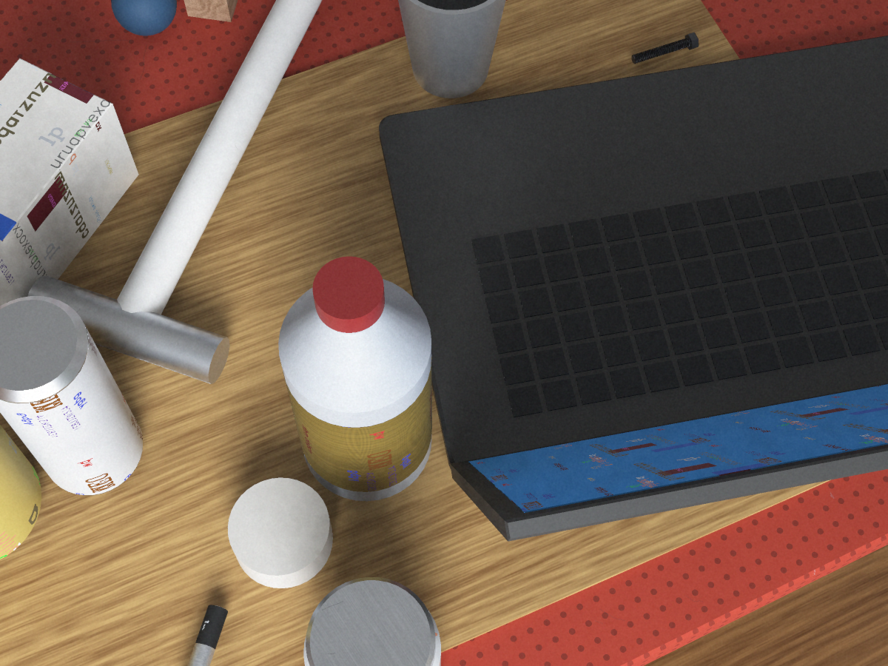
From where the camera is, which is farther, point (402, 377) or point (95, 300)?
point (95, 300)

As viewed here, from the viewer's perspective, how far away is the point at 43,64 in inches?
32.65

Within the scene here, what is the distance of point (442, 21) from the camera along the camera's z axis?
73.8 cm

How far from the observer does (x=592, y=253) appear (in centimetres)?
75.5

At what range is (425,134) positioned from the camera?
79.1 centimetres

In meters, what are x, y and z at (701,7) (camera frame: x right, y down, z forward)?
(0.164, -0.207, 0.848)

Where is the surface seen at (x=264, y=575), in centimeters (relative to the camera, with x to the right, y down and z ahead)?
(-8.9, 12.1, 66.4)

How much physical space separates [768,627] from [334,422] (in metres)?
0.963

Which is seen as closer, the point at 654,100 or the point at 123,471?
the point at 123,471

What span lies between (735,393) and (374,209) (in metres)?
0.233

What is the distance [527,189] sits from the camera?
2.541 feet

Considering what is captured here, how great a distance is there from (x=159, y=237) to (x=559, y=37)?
0.928 feet

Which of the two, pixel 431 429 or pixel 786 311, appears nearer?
pixel 431 429

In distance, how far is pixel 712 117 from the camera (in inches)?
31.39

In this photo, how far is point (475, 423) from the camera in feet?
2.331

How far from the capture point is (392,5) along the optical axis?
851 millimetres

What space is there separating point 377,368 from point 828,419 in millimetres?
210
